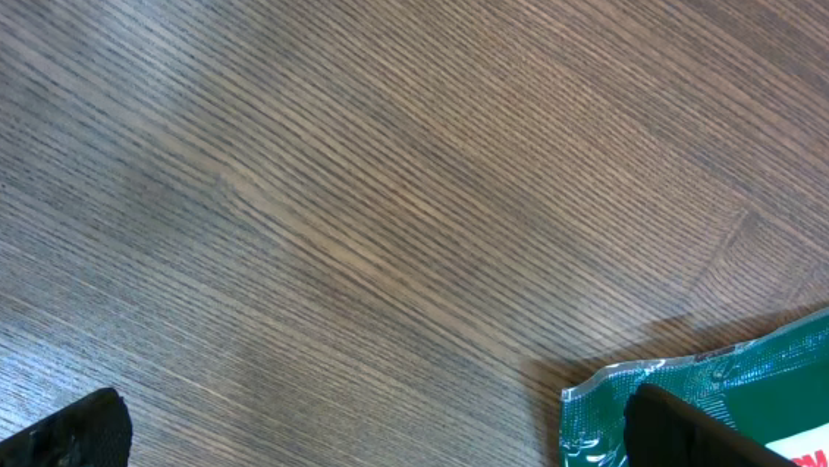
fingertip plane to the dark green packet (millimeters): 63
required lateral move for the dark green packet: right
